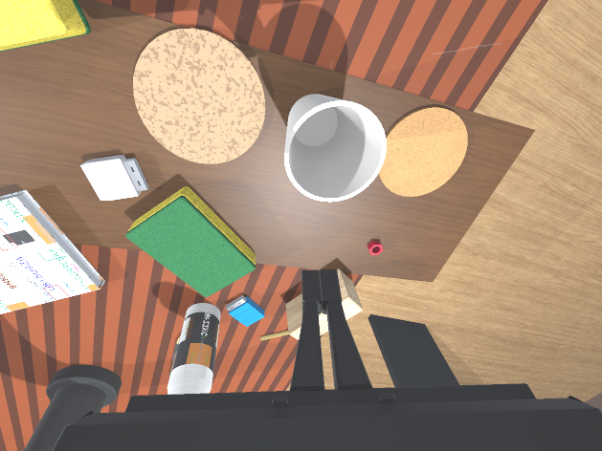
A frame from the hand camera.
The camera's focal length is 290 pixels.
Weighing the bottle near (x=195, y=351) against the plug near (x=115, y=177) for camera distance, the nearer is the plug.
Looking through the camera, the coaster near (x=199, y=96) is about 23.6 cm away.
Measured point to point, the plug near (x=115, y=177) and the bottle near (x=195, y=351) are 19.8 cm apart.
The nut near (x=376, y=249) and the cup near (x=332, y=147) differ in depth, and the closer of them is the cup.
Between the sponge near (x=192, y=243) and the surface at (x=162, y=111), the one closer to the camera is the surface at (x=162, y=111).
Between the surface at (x=597, y=145) and the surface at (x=592, y=285), the one more in the foreground is the surface at (x=597, y=145).
In camera coordinates, the surface at (x=24, y=270) has a depth of 29.5 cm.
